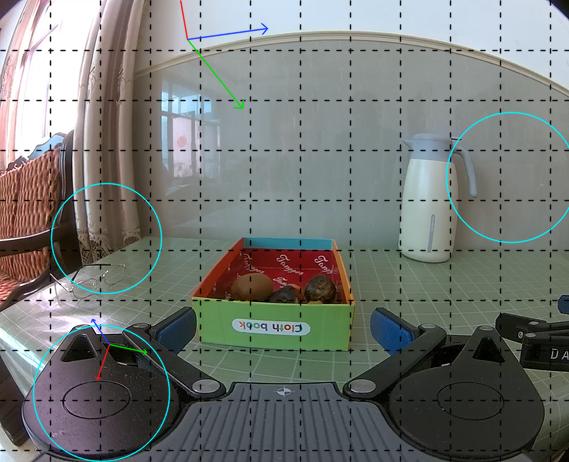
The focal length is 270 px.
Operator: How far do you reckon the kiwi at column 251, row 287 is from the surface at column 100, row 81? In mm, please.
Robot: 747
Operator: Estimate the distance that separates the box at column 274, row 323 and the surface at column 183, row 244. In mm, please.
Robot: 456
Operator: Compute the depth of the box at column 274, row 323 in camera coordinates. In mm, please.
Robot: 253
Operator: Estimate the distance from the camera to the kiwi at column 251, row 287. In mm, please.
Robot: 321
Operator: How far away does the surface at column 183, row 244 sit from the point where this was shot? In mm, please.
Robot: 631
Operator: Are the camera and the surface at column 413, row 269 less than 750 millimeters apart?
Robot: yep
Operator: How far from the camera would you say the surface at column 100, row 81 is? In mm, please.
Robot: 519
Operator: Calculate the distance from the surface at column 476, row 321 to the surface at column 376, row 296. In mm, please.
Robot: 161
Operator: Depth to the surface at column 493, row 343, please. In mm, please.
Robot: 68
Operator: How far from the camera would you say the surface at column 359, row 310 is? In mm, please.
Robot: 342
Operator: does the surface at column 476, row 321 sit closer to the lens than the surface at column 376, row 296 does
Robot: yep
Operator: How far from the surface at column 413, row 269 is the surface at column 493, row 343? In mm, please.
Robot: 433
